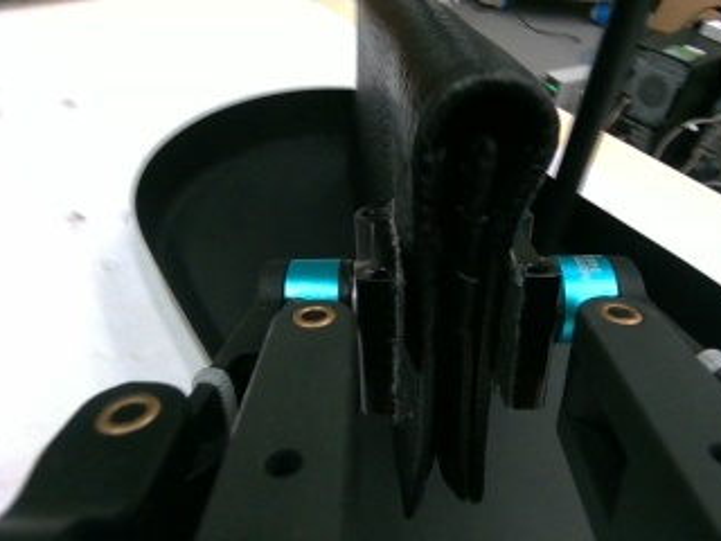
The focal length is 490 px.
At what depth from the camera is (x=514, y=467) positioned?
14.8 centimetres

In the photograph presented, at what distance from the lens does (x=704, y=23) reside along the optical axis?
124.2 cm

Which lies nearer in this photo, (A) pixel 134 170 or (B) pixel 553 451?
(B) pixel 553 451

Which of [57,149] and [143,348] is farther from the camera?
[57,149]

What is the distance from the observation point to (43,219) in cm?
23.4

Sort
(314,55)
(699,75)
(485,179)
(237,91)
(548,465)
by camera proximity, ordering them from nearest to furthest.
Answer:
(485,179) < (548,465) < (237,91) < (314,55) < (699,75)

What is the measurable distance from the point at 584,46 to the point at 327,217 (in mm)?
2450

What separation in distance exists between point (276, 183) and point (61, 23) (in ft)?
0.962

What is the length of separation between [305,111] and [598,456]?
234 mm

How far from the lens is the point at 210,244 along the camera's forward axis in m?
0.220

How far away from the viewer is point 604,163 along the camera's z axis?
11.81 inches

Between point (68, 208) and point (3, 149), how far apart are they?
0.073 meters

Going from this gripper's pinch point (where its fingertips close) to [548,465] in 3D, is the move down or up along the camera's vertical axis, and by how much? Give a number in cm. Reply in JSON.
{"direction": "down", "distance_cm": 5.5}

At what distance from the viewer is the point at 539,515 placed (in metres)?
0.138

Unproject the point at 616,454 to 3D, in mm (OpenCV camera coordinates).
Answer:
(37, 26, 67)

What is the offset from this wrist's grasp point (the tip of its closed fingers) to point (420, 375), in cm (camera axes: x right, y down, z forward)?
(-0.7, 1.3, -1.9)

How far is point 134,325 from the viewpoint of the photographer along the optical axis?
190mm

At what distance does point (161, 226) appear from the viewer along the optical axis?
0.726ft

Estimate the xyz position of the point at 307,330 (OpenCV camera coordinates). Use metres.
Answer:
(-0.008, 0.009, 0.072)

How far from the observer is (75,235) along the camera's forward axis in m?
0.226

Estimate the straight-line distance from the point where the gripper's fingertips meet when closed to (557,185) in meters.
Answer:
0.104

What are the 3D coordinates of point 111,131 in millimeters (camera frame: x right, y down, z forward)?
(-140, -79, 289)

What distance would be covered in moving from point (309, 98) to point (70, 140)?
0.444ft

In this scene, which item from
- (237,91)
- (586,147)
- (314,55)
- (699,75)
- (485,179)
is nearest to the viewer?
(485,179)

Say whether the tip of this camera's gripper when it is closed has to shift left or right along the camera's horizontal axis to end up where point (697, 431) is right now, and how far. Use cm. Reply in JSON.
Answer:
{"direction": "right", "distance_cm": 1.8}

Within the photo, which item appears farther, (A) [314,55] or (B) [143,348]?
(A) [314,55]

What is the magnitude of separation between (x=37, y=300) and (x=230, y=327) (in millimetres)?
78
